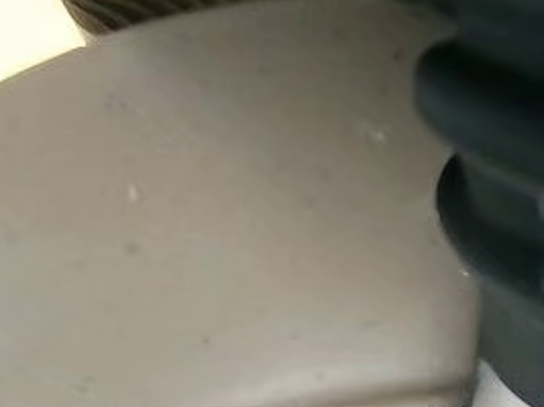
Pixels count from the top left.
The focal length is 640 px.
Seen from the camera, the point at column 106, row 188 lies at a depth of 8.8 centimetres.
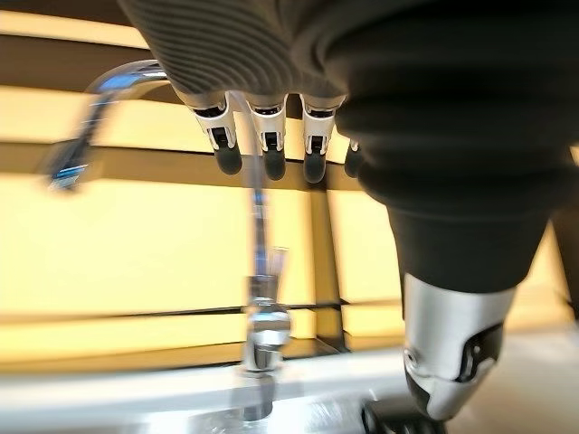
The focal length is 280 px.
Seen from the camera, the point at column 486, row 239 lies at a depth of 7.0 centimetres.
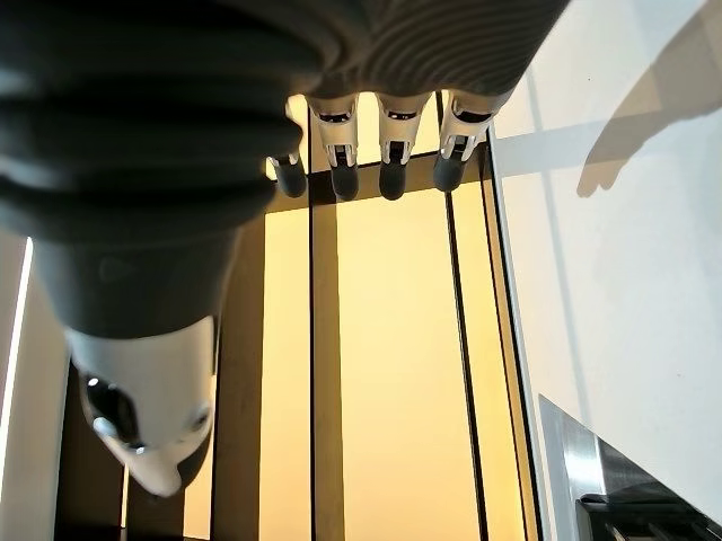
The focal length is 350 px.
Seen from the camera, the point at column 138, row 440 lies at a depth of 7.6 centimetres.
